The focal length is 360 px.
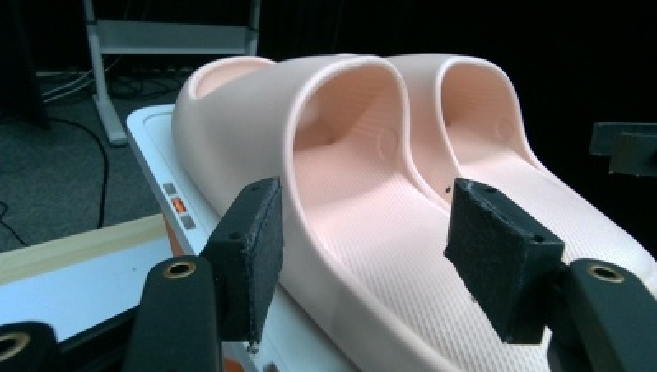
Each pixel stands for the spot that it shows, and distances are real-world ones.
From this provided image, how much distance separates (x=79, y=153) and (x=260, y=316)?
1691 mm

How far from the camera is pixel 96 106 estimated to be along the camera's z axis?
1.68m

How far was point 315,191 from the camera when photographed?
7.05 inches

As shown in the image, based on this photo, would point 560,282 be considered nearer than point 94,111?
Yes

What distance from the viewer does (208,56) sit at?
7.251ft

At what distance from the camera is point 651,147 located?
0.20 metres

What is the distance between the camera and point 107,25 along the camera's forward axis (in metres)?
1.57

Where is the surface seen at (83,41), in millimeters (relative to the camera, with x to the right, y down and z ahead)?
(-1211, -713, 1769)

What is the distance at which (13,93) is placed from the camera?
1252mm

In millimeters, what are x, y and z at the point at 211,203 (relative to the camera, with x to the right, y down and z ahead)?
(-58, 9, 179)

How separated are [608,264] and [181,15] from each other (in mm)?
2134

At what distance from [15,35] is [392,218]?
1448 millimetres

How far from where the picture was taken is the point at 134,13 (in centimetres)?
173.4

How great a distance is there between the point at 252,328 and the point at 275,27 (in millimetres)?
2416

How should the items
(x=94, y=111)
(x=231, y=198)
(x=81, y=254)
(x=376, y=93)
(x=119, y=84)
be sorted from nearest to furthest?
1. (x=231, y=198)
2. (x=376, y=93)
3. (x=81, y=254)
4. (x=94, y=111)
5. (x=119, y=84)

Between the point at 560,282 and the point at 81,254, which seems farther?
the point at 81,254

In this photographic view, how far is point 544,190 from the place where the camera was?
210mm

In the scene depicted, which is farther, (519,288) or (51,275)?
(51,275)

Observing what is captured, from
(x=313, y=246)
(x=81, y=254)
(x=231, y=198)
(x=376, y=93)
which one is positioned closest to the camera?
(x=313, y=246)

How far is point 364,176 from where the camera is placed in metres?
0.20

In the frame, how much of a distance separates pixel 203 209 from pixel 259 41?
7.537 feet

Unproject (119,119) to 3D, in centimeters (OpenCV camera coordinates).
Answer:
(-96.7, -30.9, 166.3)

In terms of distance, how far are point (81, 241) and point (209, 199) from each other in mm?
283
